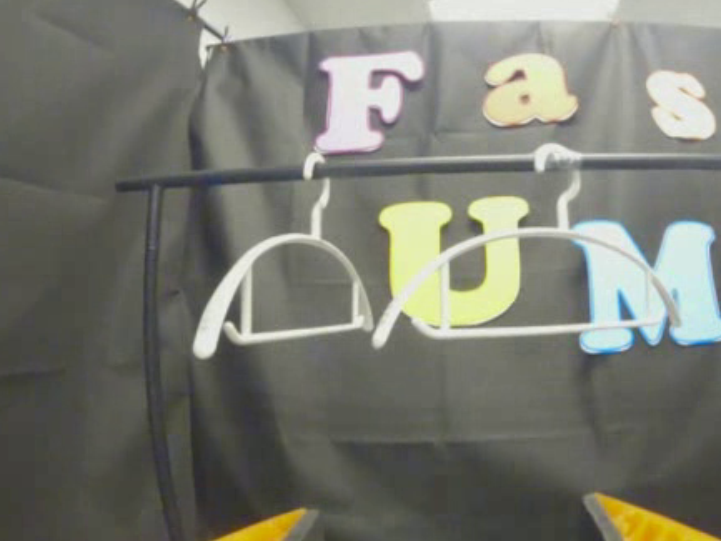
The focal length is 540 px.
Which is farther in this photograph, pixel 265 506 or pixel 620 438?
pixel 265 506

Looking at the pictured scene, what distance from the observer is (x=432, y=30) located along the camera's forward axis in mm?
1369

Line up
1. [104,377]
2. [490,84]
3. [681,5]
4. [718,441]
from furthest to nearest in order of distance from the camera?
[681,5] > [490,84] > [104,377] > [718,441]

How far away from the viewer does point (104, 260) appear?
1136mm

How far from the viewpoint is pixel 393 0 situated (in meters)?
3.00

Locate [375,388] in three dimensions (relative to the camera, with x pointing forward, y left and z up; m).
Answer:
(1.100, -0.027, -0.284)

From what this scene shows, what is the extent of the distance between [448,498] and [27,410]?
34.45 inches

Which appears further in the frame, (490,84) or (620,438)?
(490,84)

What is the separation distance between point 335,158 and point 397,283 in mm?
401

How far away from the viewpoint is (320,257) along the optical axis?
1249 mm

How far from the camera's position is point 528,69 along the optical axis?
49.87 inches

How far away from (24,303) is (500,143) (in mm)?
1146

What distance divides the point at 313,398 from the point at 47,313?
0.61 metres

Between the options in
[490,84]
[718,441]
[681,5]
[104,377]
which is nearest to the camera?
[718,441]

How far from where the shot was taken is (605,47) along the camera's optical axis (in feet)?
4.03

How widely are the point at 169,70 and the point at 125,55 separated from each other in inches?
7.41

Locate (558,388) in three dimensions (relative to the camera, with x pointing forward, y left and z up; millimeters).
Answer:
(994, -390, -276)

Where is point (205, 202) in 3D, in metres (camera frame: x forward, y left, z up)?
(1.337, 0.406, 0.195)

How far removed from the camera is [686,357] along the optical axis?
0.94 metres

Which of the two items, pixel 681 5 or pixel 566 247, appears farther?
pixel 681 5

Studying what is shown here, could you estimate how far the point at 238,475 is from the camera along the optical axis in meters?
1.15

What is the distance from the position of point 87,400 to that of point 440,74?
126.4cm

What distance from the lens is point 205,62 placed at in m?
1.53
